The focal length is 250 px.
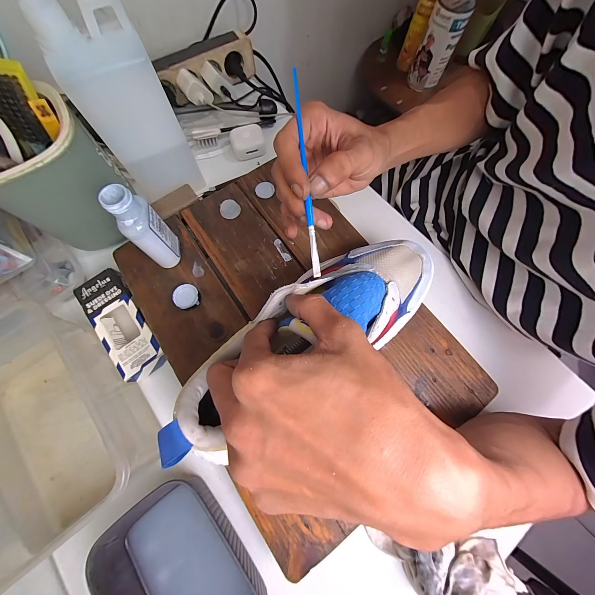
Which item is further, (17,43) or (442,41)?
(442,41)

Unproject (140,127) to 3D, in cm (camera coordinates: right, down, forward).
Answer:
(-18.2, -19.6, 29.1)

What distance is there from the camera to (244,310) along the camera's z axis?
1.000 feet

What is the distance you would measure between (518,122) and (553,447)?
0.31 m

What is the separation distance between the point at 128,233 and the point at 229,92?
34.9 centimetres

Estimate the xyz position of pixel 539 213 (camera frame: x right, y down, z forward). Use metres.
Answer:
(0.250, -0.087, 0.262)

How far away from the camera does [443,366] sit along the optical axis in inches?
11.22

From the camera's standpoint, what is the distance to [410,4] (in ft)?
2.45

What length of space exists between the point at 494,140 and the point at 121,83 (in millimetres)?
439

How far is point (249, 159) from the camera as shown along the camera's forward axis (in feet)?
1.39

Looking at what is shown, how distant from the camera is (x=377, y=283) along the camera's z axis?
0.21 metres

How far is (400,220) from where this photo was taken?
39.6 cm

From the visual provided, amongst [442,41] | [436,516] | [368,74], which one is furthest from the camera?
[368,74]

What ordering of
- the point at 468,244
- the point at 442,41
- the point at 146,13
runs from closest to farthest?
the point at 468,244 → the point at 146,13 → the point at 442,41

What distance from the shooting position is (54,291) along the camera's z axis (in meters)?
0.34

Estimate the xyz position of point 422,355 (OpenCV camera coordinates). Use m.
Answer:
(0.143, 0.067, 0.289)

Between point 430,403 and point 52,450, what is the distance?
1.401 feet

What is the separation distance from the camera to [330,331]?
5.81 inches

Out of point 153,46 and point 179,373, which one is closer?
point 179,373

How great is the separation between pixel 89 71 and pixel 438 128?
349mm

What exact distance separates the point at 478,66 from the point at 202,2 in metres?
0.52

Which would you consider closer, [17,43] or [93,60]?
[93,60]

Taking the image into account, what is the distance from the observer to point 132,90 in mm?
257
